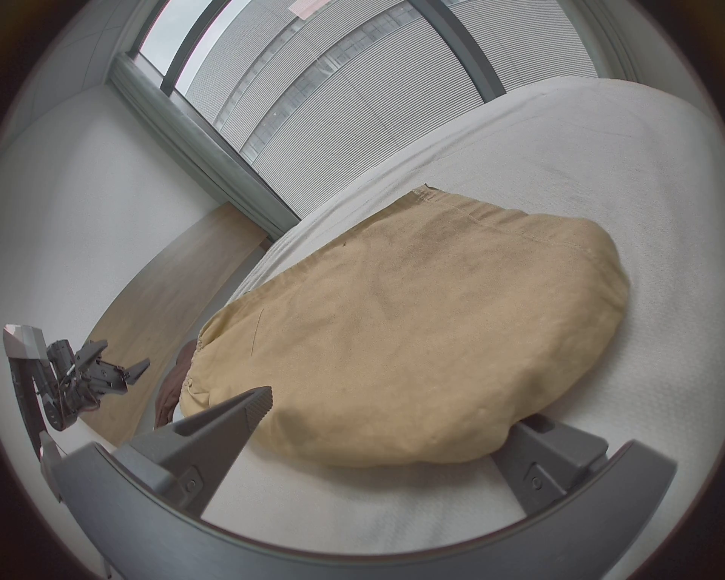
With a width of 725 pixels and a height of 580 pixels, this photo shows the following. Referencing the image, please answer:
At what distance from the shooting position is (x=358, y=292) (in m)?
0.139

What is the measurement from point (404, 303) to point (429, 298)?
1.4 centimetres

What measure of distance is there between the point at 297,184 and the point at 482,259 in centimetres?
132.4

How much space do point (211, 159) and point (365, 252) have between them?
1.408 m

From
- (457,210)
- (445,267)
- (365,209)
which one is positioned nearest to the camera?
(445,267)

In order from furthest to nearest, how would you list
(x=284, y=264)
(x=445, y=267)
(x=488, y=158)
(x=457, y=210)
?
(x=284, y=264)
(x=488, y=158)
(x=457, y=210)
(x=445, y=267)

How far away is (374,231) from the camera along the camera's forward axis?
22.2cm

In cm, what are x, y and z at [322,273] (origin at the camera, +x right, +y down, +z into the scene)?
(-4.2, -1.9, 20.6)

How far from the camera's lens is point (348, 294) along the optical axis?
0.475 ft

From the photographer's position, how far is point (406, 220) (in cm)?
19.2

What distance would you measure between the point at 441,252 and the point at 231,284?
1.255 m

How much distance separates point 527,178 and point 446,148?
0.257m

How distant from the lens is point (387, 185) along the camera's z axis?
36.4 centimetres

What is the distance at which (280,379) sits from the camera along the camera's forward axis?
0.108 meters

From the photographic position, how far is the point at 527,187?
0.371 ft

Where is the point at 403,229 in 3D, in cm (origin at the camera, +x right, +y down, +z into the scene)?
(3.9, -5.8, 17.8)

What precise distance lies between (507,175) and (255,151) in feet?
4.735

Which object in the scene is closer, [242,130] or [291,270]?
[291,270]

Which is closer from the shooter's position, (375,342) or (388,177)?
(375,342)

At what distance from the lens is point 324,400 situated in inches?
3.25

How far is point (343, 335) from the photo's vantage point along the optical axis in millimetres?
113

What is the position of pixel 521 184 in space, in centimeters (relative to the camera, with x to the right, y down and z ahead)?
(13.2, -8.8, 12.1)

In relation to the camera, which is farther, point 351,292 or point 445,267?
point 351,292
